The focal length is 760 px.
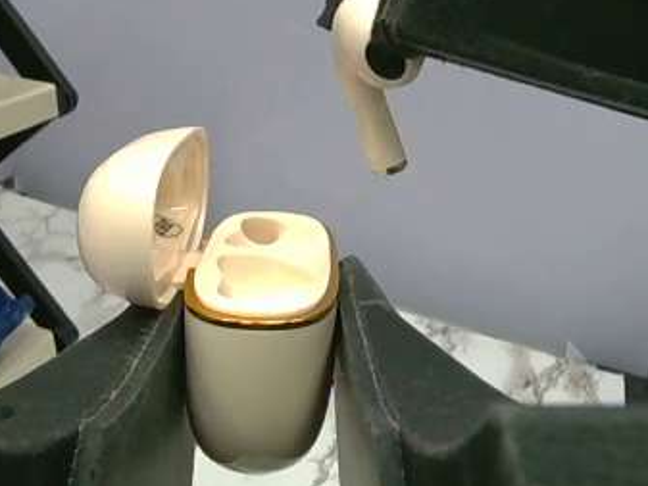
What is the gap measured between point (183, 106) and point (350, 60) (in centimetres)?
70.7

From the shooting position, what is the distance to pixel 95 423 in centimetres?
7.3

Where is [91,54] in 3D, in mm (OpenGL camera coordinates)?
(-255, 206, -801)

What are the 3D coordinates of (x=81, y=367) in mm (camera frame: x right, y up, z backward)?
(-29, -15, -91)

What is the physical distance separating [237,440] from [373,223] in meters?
0.67

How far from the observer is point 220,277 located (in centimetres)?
11.3

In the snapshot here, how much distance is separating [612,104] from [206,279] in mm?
70

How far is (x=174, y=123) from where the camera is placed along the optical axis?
0.80 m

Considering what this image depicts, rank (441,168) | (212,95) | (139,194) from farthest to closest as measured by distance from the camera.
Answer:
(212,95)
(441,168)
(139,194)

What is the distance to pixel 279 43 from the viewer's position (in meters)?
0.72

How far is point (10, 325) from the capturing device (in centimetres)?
51.2

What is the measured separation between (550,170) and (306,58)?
25.2 centimetres

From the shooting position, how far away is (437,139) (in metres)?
0.71

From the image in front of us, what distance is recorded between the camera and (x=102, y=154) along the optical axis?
2.784 feet

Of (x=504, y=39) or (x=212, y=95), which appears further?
(x=212, y=95)

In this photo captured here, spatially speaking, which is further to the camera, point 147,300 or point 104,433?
point 147,300

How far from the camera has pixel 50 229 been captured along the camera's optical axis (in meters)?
0.79

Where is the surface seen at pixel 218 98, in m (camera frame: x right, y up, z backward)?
(-0.110, 0.150, -0.772)

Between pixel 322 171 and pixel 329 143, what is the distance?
0.03 m

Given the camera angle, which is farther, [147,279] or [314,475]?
[314,475]

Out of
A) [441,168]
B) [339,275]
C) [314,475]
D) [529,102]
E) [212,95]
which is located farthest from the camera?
[212,95]

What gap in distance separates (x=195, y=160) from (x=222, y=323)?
0.128ft

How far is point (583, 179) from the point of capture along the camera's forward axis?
68.6cm
